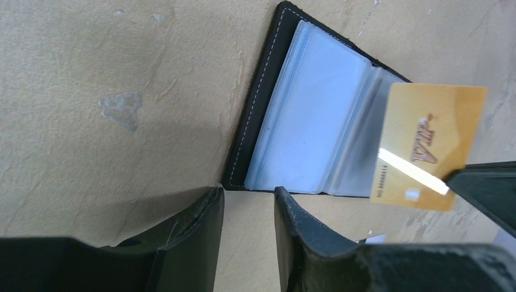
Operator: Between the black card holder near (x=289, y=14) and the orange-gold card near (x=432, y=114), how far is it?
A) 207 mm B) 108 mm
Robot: B
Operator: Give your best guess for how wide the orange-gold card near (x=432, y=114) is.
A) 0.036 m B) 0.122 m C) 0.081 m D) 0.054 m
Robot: D
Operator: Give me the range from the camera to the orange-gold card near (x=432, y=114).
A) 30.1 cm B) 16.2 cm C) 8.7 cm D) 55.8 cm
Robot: B
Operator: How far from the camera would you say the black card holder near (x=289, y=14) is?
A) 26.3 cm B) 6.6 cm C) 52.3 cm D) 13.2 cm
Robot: D
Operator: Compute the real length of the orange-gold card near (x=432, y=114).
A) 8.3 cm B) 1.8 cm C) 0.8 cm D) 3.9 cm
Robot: A
